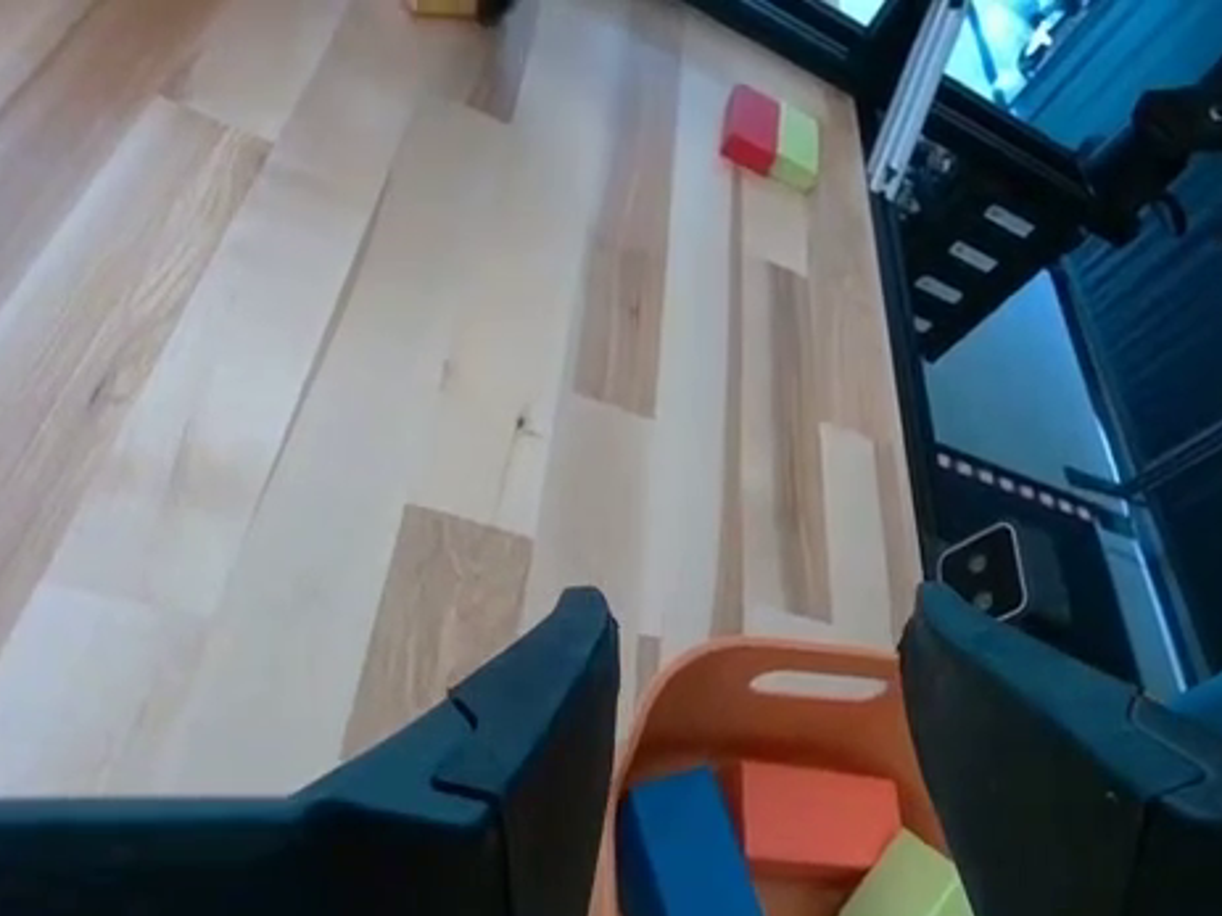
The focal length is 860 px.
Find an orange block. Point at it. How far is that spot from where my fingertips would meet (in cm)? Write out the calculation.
Where the fingertips would meet: at (757, 633), depth: about 11.0 cm
Orange block: at (814, 814), depth: about 26.8 cm
Ahead = object depth - fingertip depth = 26.8 - 11.0 = 15.8 cm
Right of the fingertips: about 3.3 cm
Down from the fingertips: about 8.5 cm
Distance = sqrt(ahead^2 + right^2 + down^2) = sqrt(15.8^2 + 3.3^2 + 8.5^2) = 18.2 cm
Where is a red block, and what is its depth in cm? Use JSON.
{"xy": [756, 109], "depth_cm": 52.0}
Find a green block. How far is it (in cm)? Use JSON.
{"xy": [909, 906], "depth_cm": 24.7}
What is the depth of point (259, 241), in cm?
31.8
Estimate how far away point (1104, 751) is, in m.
0.06
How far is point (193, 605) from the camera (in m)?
0.24
